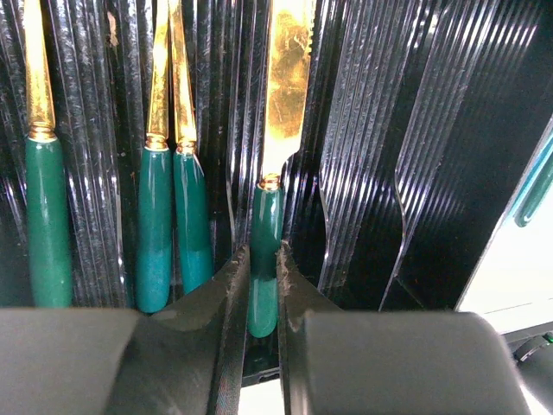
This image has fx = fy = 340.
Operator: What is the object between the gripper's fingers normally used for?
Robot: Cutting or spreading food
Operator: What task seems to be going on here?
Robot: The gripper is picking up a knife from a cutlery tray or putting it in.
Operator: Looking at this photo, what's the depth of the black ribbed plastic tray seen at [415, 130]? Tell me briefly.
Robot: Maybe 0.175 m.
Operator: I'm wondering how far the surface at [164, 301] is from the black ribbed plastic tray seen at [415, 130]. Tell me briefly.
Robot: The distance is about 0.152 m.
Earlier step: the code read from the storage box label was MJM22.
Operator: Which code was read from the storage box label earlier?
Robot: MJM22
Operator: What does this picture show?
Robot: A dark gripper holds the green handle of a gold-bladed knife over a black ribbed tray, with other green-handled gold utensils lying to the left.
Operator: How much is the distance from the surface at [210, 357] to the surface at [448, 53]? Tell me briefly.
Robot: About 0.169 m apart.
